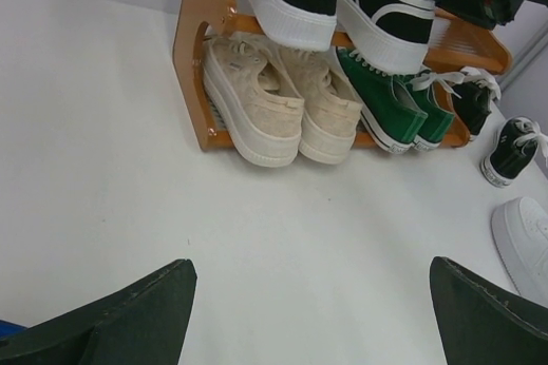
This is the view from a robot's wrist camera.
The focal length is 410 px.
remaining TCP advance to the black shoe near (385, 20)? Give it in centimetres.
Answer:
About 36.9 centimetres.
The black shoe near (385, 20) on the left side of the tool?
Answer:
No.
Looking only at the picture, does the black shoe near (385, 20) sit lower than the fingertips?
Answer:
No.
